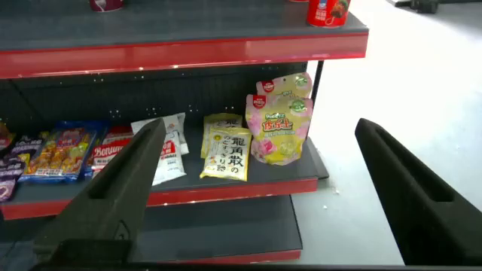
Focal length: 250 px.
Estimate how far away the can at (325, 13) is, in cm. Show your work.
Actual size ≈ 6.0 cm
Endpoints: (308, 13), (347, 13)
Size in the image = 347 − 308 = 39 px
Distance = focal length × actual size / size in the image = 250 × 6.0 / 39 = 38.5 cm
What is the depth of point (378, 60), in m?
2.187
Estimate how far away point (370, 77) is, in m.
2.040
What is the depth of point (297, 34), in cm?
39.3
